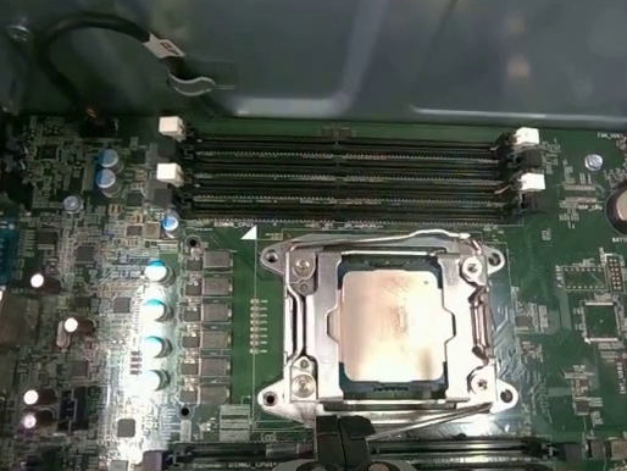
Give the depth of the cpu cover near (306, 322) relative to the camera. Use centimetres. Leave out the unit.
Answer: 18.8
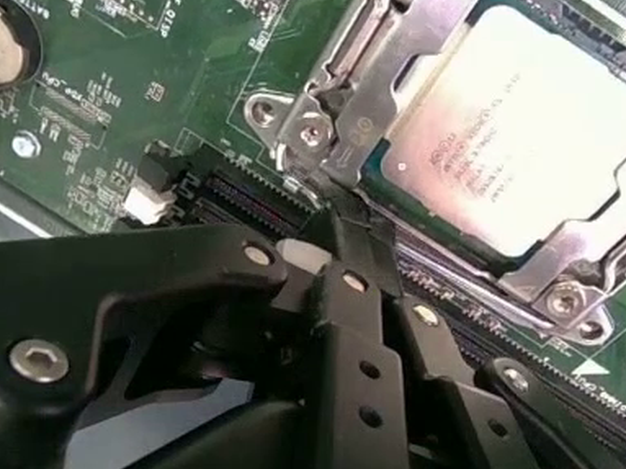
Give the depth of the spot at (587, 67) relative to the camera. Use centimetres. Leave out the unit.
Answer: 12.3
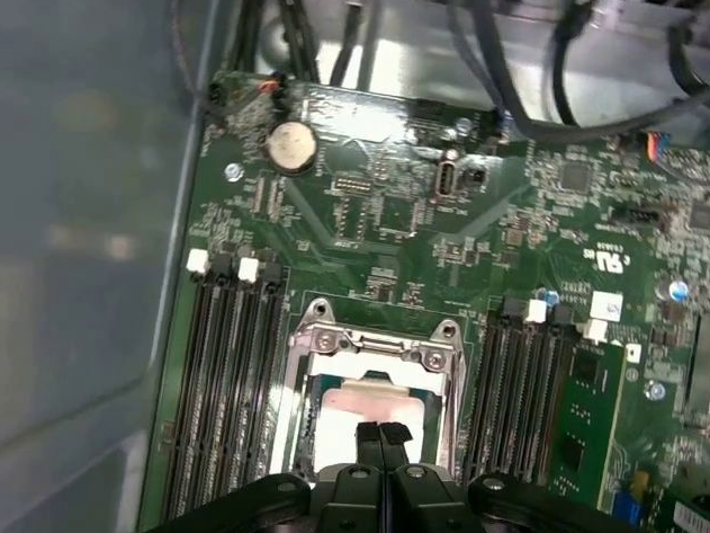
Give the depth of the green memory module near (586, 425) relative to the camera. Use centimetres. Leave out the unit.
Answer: 16.8
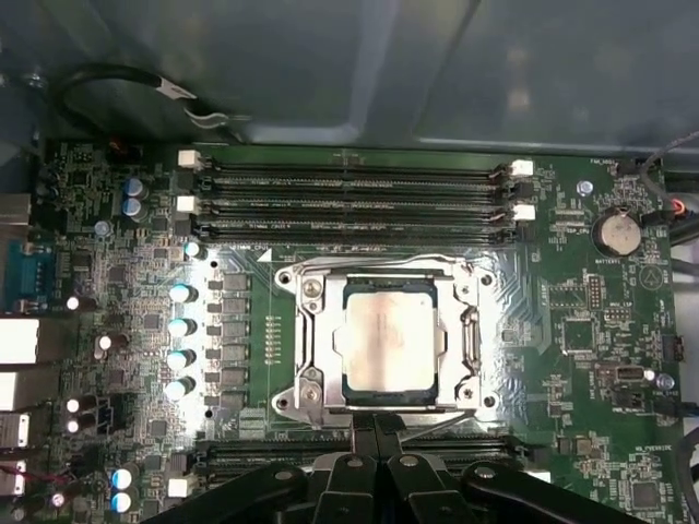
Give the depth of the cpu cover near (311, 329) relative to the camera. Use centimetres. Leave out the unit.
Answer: 19.2
